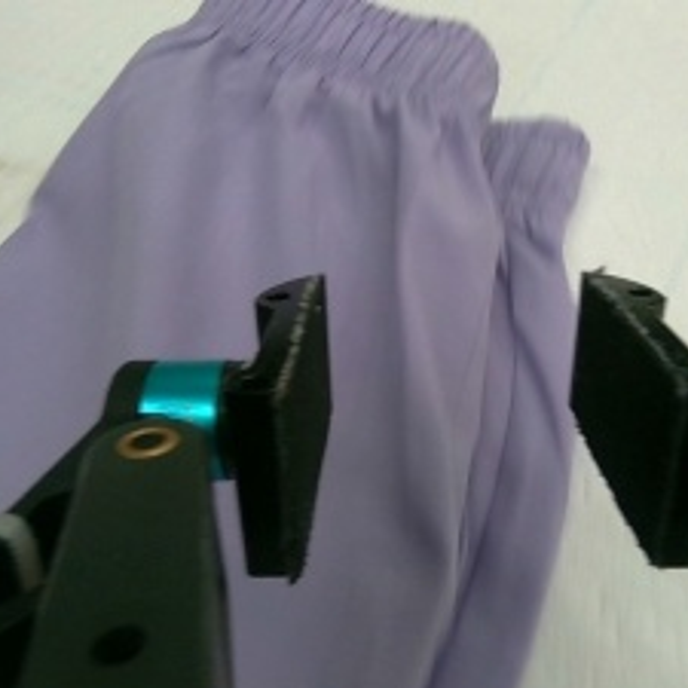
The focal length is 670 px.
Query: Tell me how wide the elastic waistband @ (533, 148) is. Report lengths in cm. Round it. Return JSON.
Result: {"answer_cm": 3}
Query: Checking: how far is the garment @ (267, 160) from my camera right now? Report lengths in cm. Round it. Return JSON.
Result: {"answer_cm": 22}
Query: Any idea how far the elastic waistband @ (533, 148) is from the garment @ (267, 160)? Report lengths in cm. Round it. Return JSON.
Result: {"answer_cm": 9}
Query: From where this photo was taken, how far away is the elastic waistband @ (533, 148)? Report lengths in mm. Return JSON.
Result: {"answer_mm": 226}
